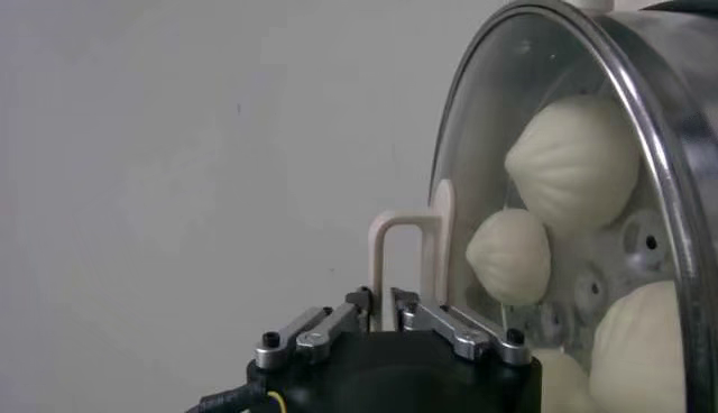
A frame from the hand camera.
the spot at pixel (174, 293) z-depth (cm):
53.6
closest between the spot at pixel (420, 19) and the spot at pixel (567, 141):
spot at pixel (567, 141)
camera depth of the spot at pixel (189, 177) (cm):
51.9
